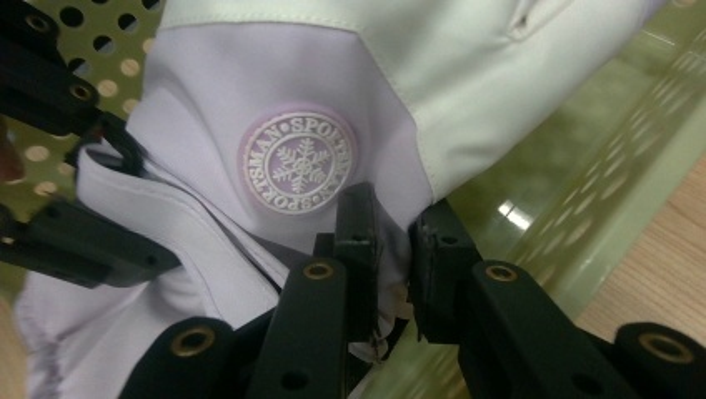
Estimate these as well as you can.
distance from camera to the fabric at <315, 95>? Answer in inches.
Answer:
3.2
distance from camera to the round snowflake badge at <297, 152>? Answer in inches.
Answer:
3.4
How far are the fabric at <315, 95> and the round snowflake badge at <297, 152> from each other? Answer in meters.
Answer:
0.014
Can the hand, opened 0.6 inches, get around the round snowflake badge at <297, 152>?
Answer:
no
